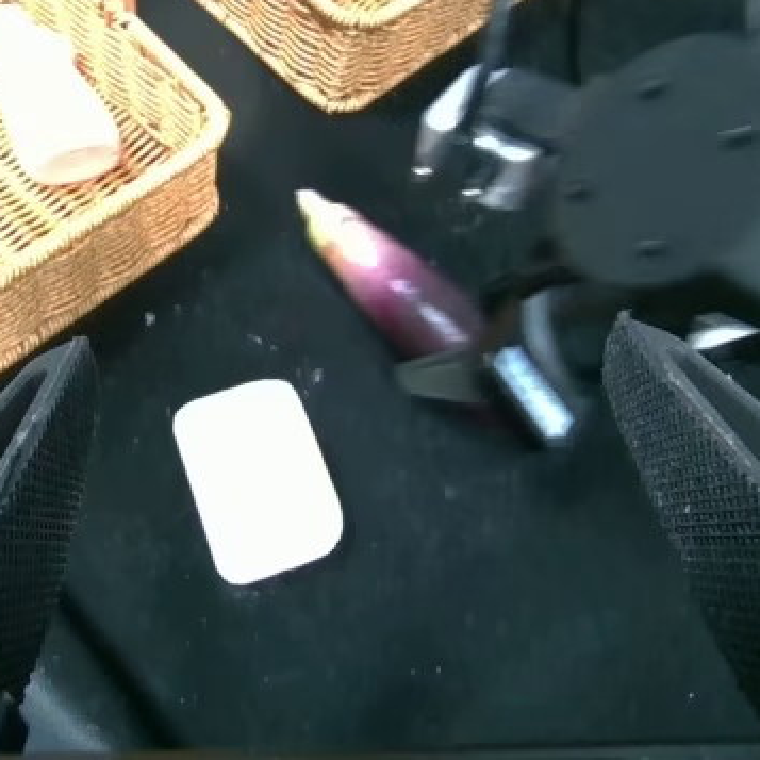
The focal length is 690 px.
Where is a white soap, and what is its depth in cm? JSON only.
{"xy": [269, 505], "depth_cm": 30.1}
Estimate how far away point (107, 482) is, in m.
0.316
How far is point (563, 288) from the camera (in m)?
0.253
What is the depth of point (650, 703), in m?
0.307
